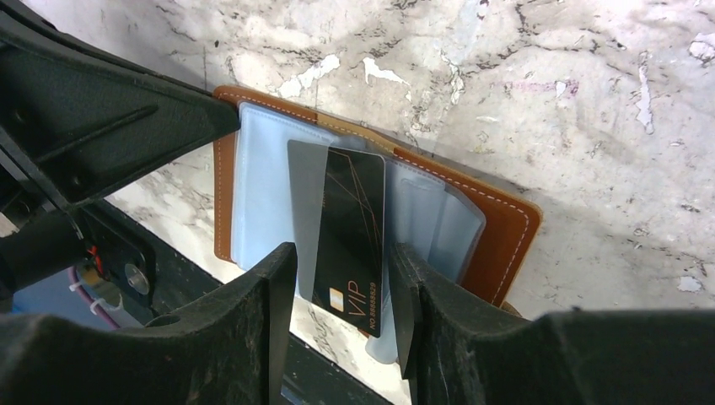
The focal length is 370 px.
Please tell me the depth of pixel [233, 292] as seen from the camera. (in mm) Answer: 93 mm
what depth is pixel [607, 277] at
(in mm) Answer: 131 mm
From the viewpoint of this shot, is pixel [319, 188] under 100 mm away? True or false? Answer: false
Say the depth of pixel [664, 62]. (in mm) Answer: 101 mm
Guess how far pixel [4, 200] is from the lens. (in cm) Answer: 13.6 cm
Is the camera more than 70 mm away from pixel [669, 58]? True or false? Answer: true
